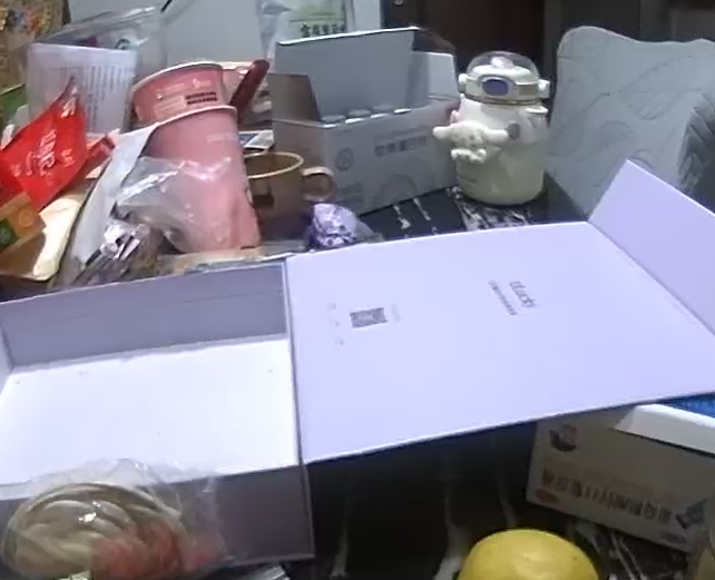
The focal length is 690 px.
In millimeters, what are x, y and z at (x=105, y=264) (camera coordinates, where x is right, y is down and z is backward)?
(-184, -24, -484)

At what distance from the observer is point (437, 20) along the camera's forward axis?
3.72 m

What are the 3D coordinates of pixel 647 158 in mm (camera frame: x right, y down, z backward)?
(300, -149, -671)

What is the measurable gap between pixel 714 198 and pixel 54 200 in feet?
1.89

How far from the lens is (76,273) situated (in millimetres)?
506

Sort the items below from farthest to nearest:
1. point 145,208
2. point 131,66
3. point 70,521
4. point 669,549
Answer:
point 131,66, point 145,208, point 669,549, point 70,521

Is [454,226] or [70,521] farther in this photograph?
[454,226]

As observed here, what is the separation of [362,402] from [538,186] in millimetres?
496

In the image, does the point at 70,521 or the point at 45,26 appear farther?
the point at 45,26

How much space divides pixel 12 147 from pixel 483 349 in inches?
20.64

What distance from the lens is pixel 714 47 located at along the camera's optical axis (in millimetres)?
660

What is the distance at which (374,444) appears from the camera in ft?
0.93

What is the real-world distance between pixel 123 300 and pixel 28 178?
0.20 m

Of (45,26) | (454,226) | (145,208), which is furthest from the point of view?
(45,26)

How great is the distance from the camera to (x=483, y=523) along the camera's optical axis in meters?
0.32

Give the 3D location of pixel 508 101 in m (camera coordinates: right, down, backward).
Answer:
(0.152, -0.197, -0.677)

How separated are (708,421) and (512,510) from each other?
0.11 meters

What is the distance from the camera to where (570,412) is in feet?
0.94

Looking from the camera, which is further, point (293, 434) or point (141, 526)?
point (293, 434)

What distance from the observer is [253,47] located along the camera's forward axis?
1.07 m

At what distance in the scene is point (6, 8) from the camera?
65.4 centimetres

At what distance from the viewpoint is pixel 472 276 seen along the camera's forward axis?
16.24 inches

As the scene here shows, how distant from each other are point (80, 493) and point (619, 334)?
27.1 centimetres
